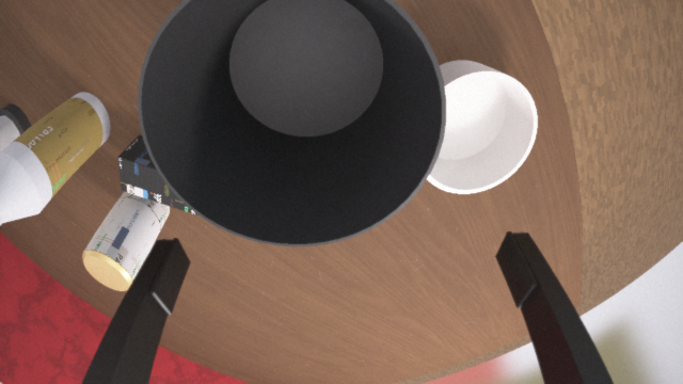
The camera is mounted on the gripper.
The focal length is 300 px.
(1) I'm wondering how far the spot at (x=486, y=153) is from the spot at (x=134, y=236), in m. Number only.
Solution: 0.379
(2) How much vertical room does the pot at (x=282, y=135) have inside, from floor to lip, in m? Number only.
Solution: 0.126
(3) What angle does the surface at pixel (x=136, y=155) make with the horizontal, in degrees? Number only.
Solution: 90
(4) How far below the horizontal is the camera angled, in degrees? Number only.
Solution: 52
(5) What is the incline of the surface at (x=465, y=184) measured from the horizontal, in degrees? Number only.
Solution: 86
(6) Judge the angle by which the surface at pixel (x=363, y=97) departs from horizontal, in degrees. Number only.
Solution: 0
